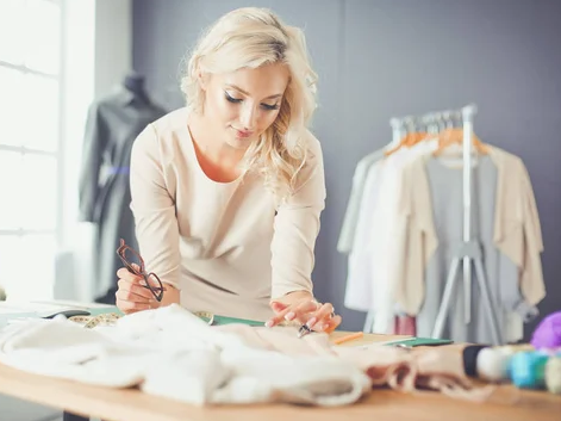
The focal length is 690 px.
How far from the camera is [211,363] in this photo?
0.64m

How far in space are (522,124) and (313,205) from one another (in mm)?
1271

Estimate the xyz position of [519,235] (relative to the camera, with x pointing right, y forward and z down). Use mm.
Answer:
(795, 2304, 83)

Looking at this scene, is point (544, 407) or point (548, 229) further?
point (548, 229)

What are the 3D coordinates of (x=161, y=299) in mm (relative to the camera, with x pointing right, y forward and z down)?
(-223, 1284, 167)

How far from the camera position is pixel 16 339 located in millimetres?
792

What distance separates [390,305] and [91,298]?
1174 millimetres

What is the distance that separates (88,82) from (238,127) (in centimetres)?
167

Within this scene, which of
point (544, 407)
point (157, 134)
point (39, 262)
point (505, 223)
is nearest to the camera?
point (544, 407)

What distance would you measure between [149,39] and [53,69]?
0.42 m

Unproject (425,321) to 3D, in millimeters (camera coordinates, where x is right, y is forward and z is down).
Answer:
(496, 2365, 379)

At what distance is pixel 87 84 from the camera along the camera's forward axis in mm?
2888

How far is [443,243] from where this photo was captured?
2.39 meters

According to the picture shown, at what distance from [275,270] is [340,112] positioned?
4.48 ft

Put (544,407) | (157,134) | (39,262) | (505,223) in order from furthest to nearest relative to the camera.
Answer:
(39,262), (505,223), (157,134), (544,407)

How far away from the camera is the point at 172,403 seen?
0.62 m

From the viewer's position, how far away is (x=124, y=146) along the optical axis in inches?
105

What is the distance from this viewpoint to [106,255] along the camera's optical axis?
2672mm

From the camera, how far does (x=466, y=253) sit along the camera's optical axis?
7.61ft

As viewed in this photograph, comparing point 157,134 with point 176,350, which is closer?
point 176,350

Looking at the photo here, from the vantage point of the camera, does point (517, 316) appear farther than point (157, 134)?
Yes

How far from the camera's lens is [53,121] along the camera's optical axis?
2.85 metres

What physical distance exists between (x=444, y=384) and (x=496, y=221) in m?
1.72
